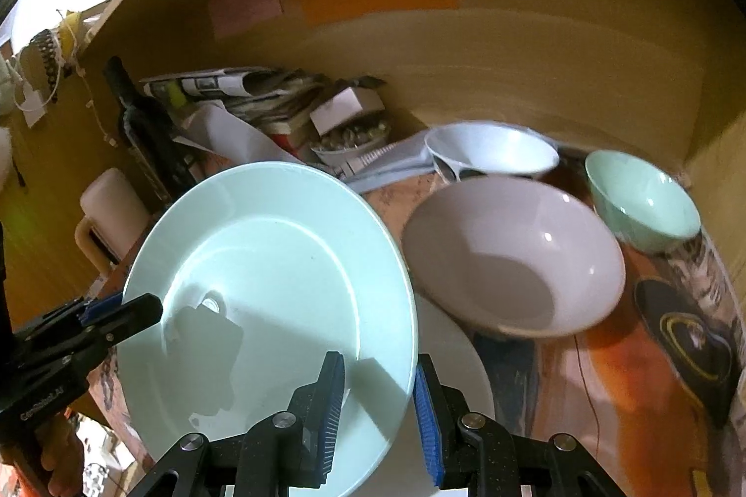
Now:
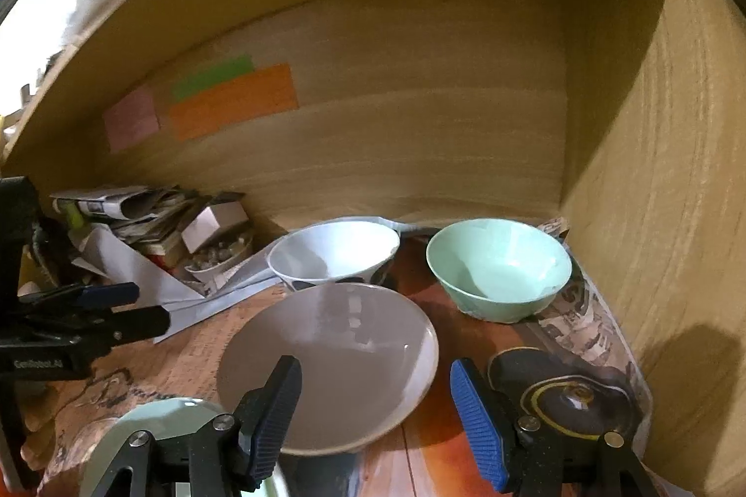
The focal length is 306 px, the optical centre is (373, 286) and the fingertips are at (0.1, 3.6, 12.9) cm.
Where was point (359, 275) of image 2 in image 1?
[529, 174]
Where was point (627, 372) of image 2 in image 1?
[732, 325]
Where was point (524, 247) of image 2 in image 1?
[659, 190]
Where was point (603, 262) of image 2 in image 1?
[724, 224]
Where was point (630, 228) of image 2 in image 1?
out of view
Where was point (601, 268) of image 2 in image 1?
[721, 229]
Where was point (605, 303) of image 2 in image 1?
[720, 260]
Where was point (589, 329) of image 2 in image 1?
[702, 280]
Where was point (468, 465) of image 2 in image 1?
[630, 374]
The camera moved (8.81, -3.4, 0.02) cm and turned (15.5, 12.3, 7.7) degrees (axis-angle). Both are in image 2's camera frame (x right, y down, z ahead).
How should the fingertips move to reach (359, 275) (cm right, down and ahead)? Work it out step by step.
In image 1: (529, 174)
Lens distortion: too large to triangulate
Depth by eye: about 27.6 cm
Right of the camera = (x - centre x) * depth / focal length = (359 - 373) * 27.6 / 306 = -1.3 cm
Down from the camera = (y - centre y) * depth / focal length = (275 - 286) * 27.6 / 306 = -1.0 cm
Offset = (right, down, depth) - fingertips = (-1.3, -1.0, 27.6) - (0.1, 3.6, 12.9) = (-1.4, -4.6, 14.7) cm
Between the fingers? no
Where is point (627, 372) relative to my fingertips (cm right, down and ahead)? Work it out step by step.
In image 1: (732, 325)
Lens distortion: too large to triangulate
Depth by eye: about 17.4 cm
Right of the camera: about 20.3 cm
Down from the camera: about 6.9 cm
Offset = (right, down, depth) - fingertips = (20.3, 6.9, 17.4) - (0.1, 3.6, 12.9) = (20.2, 3.3, 4.5) cm
Between the fingers? no
